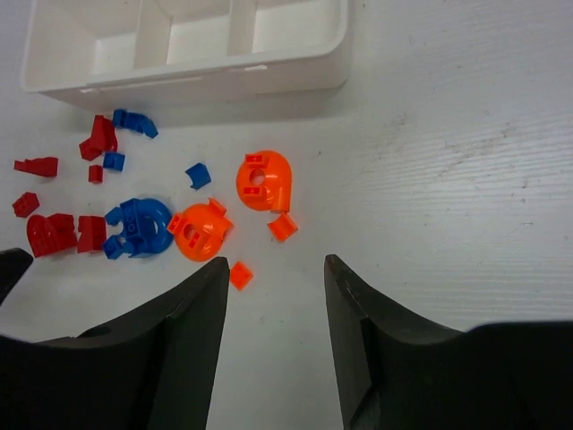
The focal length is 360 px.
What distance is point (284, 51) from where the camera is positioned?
0.697 feet

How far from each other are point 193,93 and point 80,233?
0.177 m

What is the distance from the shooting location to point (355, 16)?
0.266 metres

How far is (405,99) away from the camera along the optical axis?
0.247m

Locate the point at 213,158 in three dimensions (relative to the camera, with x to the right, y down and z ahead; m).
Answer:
(-0.062, -0.049, 0.295)

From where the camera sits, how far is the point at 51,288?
0.341 m

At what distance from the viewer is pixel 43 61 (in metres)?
0.312

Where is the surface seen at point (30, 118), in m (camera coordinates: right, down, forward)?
(-0.281, -0.108, 0.382)

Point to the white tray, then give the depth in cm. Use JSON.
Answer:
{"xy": [192, 81], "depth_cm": 25.6}

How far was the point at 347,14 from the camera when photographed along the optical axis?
0.204 meters

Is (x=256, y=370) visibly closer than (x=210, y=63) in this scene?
No

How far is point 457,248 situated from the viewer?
0.224 m

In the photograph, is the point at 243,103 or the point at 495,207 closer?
the point at 495,207

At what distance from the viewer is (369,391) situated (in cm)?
6.8

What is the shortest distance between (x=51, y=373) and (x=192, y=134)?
0.281 metres

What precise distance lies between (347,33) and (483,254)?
0.520 feet

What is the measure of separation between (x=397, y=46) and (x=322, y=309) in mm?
196

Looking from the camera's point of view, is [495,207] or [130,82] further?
[130,82]
